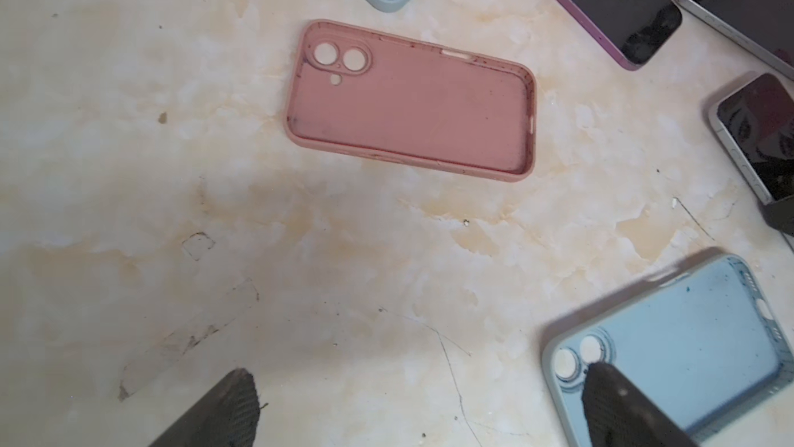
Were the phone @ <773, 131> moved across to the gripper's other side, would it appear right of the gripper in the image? no
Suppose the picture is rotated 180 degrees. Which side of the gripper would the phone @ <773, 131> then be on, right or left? left
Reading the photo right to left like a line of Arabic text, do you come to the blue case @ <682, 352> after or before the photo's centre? before
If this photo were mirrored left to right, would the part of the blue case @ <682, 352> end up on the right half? no
